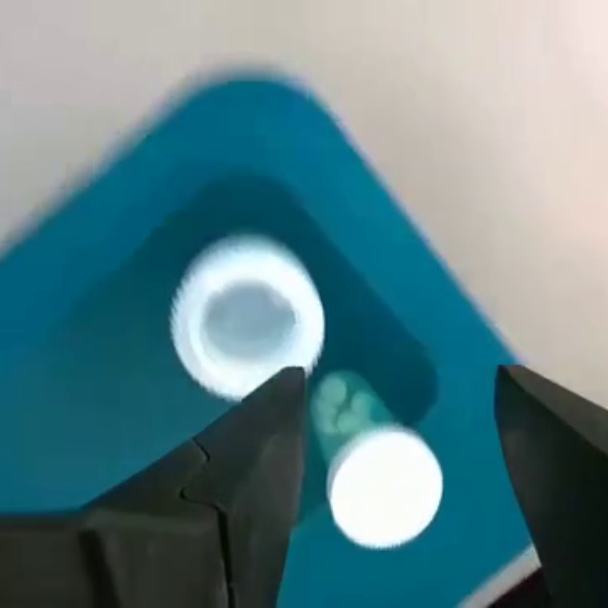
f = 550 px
**Question:** Find the gripper displacement, left-right and up-down in the camera view, that aligns it with the white cap near <384, 487>.
A. left 0.2 inches / down 1.2 inches
B. left 0.2 inches / up 1.2 inches
**Answer:** A

**Question:** Along the approach vector, what's the offset from the TCP to the white cap near <384, 487>?
**Answer:** 0.4 inches

